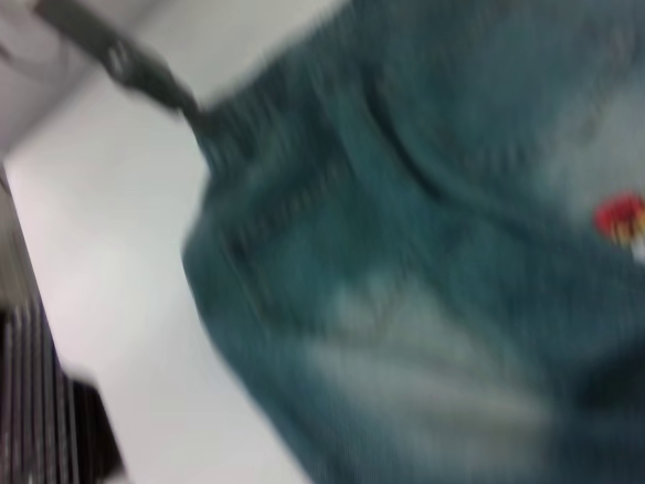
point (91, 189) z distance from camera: 64.2 centimeters
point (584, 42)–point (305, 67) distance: 21.2 centimeters
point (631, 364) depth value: 27.4 centimeters
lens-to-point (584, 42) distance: 38.2 centimeters
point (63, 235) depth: 62.0 centimeters
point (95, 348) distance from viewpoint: 49.9 centimeters
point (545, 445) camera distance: 27.8 centimeters
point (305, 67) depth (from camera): 51.7 centimeters
